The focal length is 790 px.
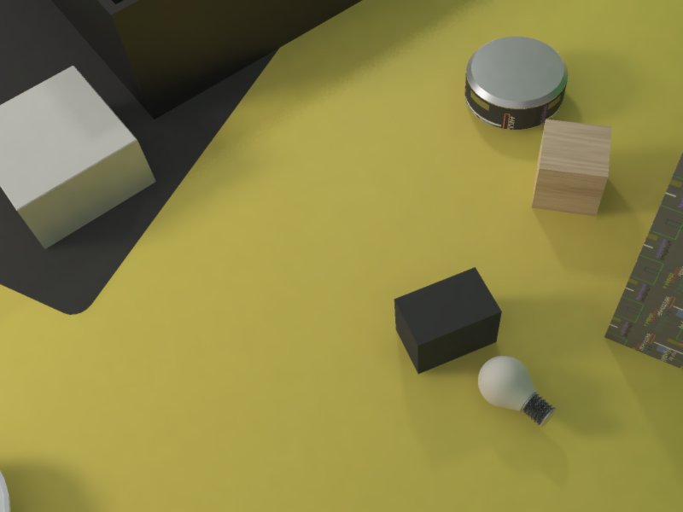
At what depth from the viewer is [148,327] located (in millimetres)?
606

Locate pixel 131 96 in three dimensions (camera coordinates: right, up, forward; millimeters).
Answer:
(-196, 148, 741)

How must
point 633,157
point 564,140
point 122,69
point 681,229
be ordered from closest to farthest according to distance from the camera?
point 681,229 < point 564,140 < point 633,157 < point 122,69

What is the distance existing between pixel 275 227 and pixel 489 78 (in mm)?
220

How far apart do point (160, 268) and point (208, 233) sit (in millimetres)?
48

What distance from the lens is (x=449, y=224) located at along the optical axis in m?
0.633

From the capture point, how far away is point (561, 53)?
2.379 ft

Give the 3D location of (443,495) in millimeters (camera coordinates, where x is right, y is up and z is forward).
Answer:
(67, -156, 518)

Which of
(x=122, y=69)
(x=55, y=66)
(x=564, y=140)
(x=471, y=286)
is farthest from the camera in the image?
(x=55, y=66)

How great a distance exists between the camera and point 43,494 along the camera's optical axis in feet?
1.776

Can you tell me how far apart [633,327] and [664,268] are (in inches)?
3.03

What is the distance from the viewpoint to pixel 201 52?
70.4cm

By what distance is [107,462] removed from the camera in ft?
1.803

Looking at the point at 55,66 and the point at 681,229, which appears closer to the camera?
the point at 681,229

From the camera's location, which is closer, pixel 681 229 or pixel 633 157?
pixel 681 229

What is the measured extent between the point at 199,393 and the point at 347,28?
389 millimetres

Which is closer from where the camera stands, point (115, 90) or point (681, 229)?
point (681, 229)

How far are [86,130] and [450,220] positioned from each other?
0.303 meters

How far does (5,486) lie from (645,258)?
1.400ft

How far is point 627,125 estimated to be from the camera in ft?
2.208

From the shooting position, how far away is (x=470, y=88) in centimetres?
67.2

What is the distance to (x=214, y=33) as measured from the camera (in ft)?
2.292

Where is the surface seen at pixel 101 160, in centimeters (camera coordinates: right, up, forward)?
(-19.0, 7.5, 62.7)
